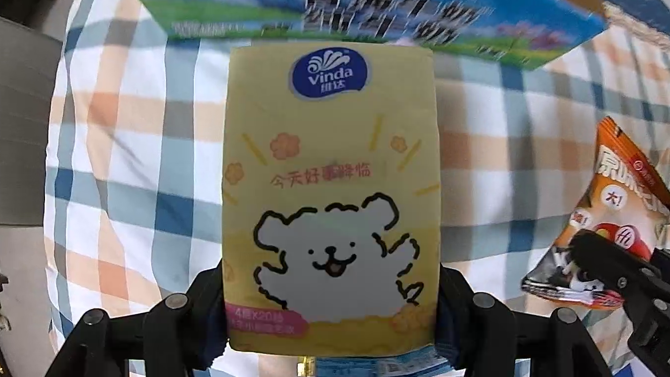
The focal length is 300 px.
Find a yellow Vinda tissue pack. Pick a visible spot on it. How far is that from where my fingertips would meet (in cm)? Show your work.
Where the fingertips would meet: pixel (327, 239), depth: about 13.1 cm
Yellow Vinda tissue pack: pixel (332, 187), depth: about 8.2 cm
Forward = object depth - fingertip depth = 8.2 - 13.1 = -4.9 cm
Right of the fingertips: about 0.1 cm
Down from the fingertips: about -2.8 cm
Total distance = sqrt(forward^2 + right^2 + down^2) = sqrt((-4.9)^2 + 0.1^2 + (-2.8)^2) = 5.6 cm
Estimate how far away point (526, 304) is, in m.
0.213
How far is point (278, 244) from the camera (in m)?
0.080
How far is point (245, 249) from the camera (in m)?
0.080
